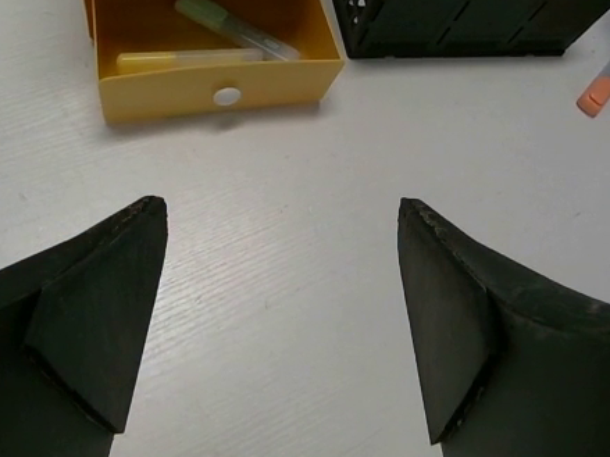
### How far past the fingertips, in the pointing direction, is the drawer box at (132, 17)?
11.8 inches

### Determine the left-right offset of the drawer box at (132, 17) from the fingertips.
5.5 inches to the left

